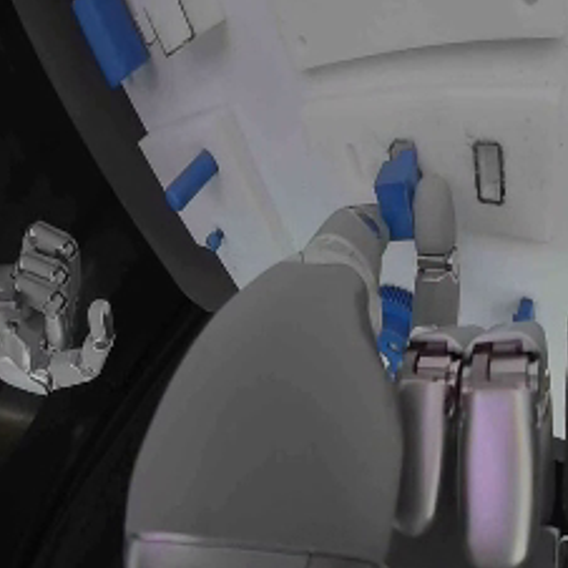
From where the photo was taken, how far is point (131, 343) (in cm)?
129.9

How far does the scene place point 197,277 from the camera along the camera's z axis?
1.646 ft

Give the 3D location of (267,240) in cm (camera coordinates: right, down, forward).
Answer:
(-1.2, -2.6, 25.5)

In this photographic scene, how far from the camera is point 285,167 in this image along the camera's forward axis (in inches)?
8.15

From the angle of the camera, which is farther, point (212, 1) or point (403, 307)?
point (403, 307)

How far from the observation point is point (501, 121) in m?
0.10

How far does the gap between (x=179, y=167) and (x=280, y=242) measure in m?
0.10

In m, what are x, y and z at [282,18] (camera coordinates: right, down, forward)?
(-0.005, -0.090, 0.132)

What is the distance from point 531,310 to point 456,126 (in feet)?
0.29

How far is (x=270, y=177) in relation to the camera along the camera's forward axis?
22.4 centimetres

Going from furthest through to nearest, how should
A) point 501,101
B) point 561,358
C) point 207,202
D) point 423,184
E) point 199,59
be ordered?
point 207,202
point 199,59
point 561,358
point 423,184
point 501,101

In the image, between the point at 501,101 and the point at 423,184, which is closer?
the point at 501,101

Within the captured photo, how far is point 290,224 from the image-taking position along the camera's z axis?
0.798 feet

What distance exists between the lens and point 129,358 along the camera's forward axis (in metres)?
1.30

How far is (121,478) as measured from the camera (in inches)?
41.42

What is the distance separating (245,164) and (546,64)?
178 mm

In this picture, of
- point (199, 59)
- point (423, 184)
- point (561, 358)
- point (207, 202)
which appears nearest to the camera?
point (423, 184)

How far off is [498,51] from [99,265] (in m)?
1.25

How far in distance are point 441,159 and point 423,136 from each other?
0.01 metres

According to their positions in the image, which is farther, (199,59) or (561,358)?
(199,59)

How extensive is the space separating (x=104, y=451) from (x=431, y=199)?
1.37 metres

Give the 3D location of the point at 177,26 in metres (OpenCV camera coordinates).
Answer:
(-0.061, -0.105, 0.160)

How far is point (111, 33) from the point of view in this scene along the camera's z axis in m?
0.20
